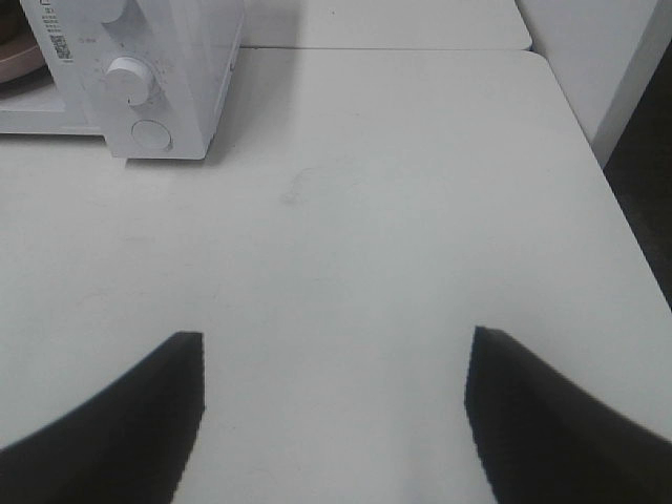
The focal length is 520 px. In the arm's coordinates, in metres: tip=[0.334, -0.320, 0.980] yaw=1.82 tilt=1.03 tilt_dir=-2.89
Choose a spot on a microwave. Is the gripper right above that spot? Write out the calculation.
Microwave: pixel (190, 63)
Spot straight below the gripper: below the image
Gap right in the image ≈ -0.121 m
Gap up in the image ≈ 0.357 m
Image right, in the arm's axes = (cos(yaw), sin(yaw)) = (cos(1.82), sin(1.82)) = (-0.247, 0.969)
Image up, in the arm's axes = (-sin(yaw), cos(yaw)) = (-0.969, -0.247)
Move = gap right · image right + gap up · image up = -0.121 · (-0.247, 0.969) + 0.357 · (-0.969, -0.247) = (-0.316, -0.205) m
Target = tip + move = (0.334, -0.320) + (-0.316, -0.205) = (0.018, -0.525) m
Length of the move = √((-0.316)² + (-0.205)²) = 0.377 m
Lined up (within 0.02 m)? 0.377 ≥ 0.02, so no
